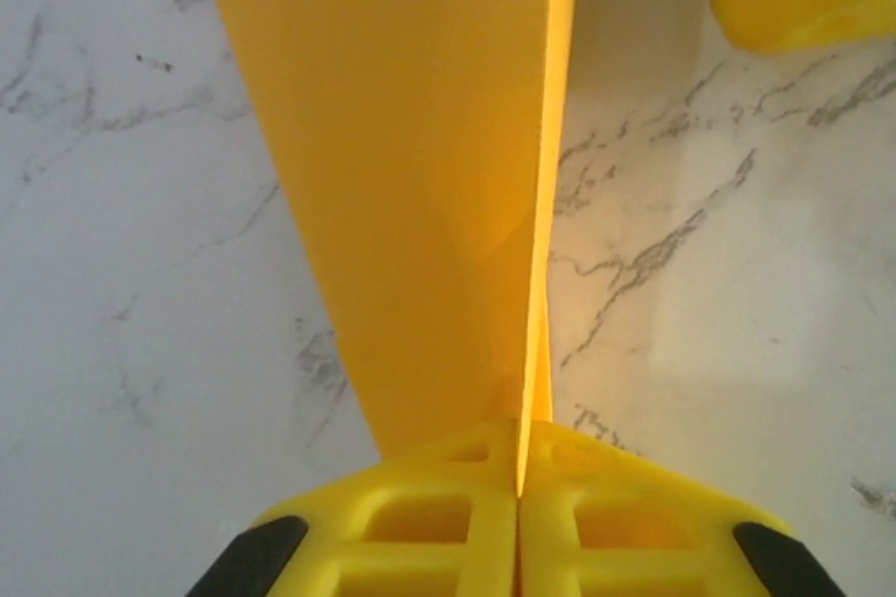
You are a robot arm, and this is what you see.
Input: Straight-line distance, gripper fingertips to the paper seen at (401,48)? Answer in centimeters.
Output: 8.1 cm.
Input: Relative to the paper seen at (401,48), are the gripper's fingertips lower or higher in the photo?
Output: Lower.
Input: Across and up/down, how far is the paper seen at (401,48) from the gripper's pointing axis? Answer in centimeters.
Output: Left 2.4 cm, then up 4.6 cm.
